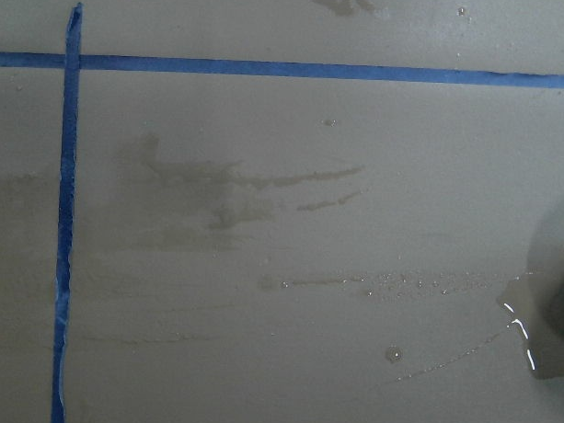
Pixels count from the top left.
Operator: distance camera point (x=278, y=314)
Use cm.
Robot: 30 cm
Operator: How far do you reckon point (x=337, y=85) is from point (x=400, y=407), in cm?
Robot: 23 cm
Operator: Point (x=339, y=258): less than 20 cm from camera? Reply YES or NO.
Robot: NO
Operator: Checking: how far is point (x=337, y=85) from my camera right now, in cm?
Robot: 30 cm
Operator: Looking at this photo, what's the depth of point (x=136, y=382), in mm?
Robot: 291 mm
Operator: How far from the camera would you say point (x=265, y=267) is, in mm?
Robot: 297 mm
